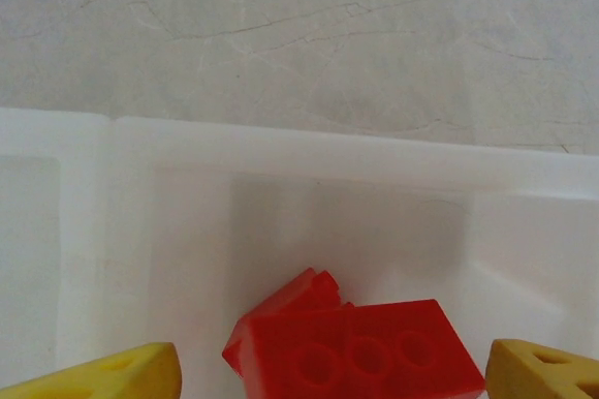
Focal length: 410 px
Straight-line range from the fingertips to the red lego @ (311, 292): 53 millimetres.
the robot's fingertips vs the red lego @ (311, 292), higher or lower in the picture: Lower.
